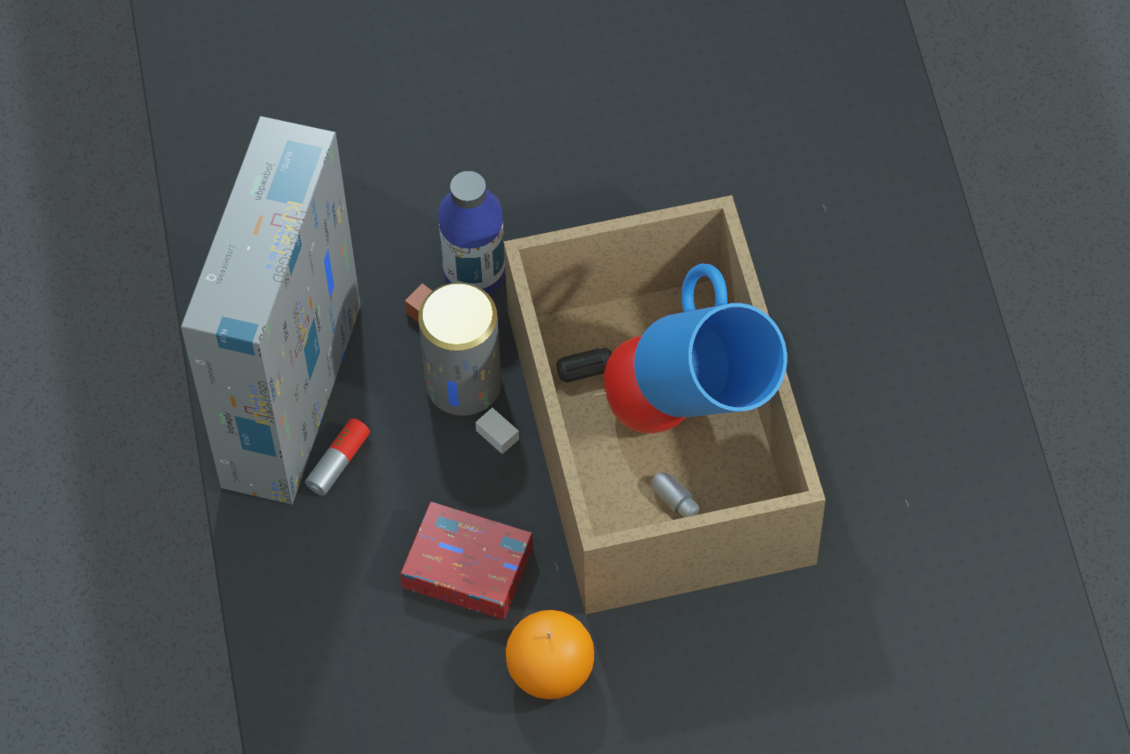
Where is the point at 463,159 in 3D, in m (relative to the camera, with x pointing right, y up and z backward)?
(-0.092, 0.198, -2.723)

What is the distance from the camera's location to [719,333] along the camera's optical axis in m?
2.523

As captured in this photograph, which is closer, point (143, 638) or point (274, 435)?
point (274, 435)

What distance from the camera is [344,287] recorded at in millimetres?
2568

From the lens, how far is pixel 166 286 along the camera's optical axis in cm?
369.5

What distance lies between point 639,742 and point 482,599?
176mm

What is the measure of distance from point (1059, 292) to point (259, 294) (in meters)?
1.583

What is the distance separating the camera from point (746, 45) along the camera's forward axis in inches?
109.47

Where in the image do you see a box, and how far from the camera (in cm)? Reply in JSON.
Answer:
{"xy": [467, 560], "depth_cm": 249.3}

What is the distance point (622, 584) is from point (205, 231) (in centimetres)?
52.8

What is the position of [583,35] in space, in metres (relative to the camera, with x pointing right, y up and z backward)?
(0.018, 0.318, -2.789)

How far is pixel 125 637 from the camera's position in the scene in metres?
3.463

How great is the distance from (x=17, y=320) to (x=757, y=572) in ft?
4.772

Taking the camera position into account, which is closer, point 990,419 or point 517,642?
point 517,642

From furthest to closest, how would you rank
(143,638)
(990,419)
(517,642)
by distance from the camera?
1. (143,638)
2. (990,419)
3. (517,642)

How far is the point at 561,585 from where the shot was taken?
2.512 m

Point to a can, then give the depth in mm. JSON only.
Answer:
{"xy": [460, 349], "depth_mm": 2489}

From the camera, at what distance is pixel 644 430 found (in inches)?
100.02

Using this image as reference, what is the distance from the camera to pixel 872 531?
253.3 cm
